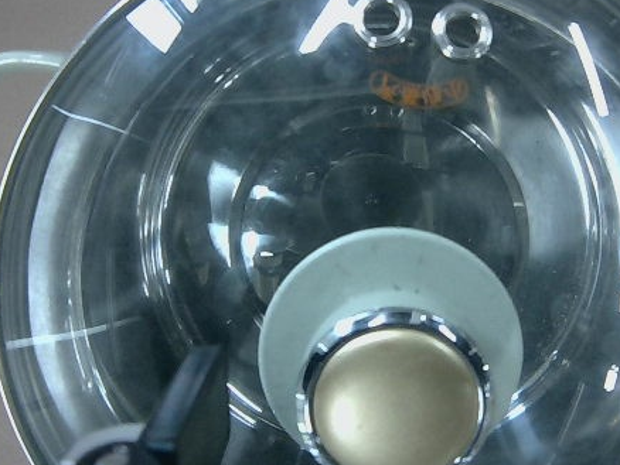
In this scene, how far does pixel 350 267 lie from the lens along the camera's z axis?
161 millimetres

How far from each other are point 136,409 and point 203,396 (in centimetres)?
11.9

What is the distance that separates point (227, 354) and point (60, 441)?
0.06 meters

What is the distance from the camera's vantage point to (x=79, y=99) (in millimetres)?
200

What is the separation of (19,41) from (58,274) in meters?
0.17

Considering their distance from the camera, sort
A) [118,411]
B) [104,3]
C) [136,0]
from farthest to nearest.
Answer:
[104,3], [118,411], [136,0]

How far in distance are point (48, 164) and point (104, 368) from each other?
7.1 centimetres

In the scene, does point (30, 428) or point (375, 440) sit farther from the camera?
point (30, 428)

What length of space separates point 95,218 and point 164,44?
6.0 centimetres

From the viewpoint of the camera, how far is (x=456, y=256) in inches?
6.40

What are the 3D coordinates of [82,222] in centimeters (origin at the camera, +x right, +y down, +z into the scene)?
(-7.1, -0.3, 21.7)

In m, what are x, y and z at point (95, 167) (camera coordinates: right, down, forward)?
(-0.066, -0.020, 0.212)

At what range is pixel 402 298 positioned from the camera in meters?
0.15

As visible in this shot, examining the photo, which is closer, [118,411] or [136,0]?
[136,0]

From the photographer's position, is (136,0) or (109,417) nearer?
(136,0)

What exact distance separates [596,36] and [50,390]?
0.20m

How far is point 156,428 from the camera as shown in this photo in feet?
0.38

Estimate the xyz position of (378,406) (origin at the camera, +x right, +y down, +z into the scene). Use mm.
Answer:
(15, 39, 148)

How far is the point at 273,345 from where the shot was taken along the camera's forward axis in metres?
0.17

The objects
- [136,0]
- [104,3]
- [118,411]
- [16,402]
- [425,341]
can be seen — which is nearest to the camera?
[425,341]

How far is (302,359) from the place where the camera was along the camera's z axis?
0.16 metres

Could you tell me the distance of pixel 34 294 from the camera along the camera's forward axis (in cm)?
21.4

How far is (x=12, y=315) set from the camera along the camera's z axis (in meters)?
0.21
